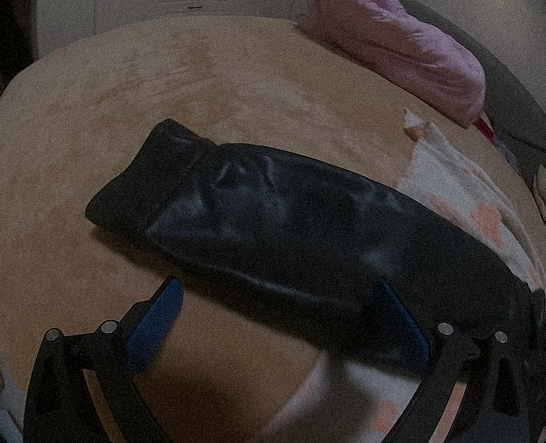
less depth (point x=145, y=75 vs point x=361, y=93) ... Point x=145, y=75.
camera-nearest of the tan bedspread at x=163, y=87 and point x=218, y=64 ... The tan bedspread at x=163, y=87.
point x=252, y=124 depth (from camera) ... 22.3 cm.
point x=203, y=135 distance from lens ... 19.1 cm.
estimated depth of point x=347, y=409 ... 9.6 cm.
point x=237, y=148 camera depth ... 15.0 cm.
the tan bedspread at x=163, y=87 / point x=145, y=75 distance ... 6.0 cm.
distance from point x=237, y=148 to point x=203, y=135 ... 6.2 cm.
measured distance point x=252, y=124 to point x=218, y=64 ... 19.4 cm.
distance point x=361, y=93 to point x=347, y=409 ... 49.6 cm.
